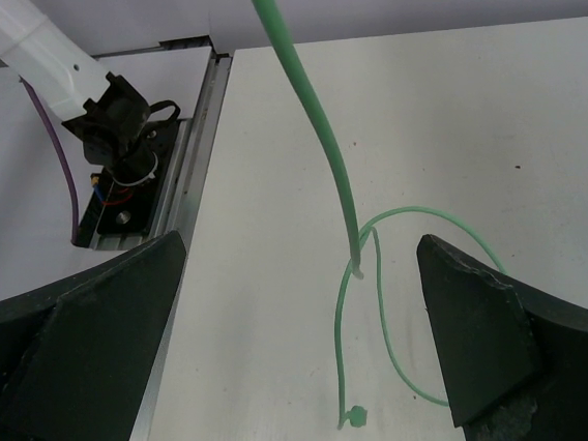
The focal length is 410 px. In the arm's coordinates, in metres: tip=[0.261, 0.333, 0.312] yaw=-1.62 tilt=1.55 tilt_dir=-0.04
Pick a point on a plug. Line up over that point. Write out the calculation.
Plug: at (353, 418)
Going straight down, the gripper lands at: (336, 406)
Offset right in the image ~ 0.016 m
Offset up in the image ~ -0.010 m
Image right, in the arm's axes = (cos(yaw), sin(yaw)) = (cos(-1.62), sin(-1.62)) = (-0.049, -0.999)
Image up, in the arm's axes = (-sin(yaw), cos(yaw)) = (0.999, -0.049)
Move = offset right * image right + offset up * image up = 0.016 * (-0.049, -0.999) + (-0.010) * (0.999, -0.049) = (-0.011, -0.015) m
Target = tip + move = (0.261, 0.333) + (-0.011, -0.015) = (0.250, 0.318) m
Length of the move = sqrt((-0.011)**2 + (-0.015)**2) = 0.019 m
Lined up before moving (within 0.02 m)? 0.019 < 0.02, so yes
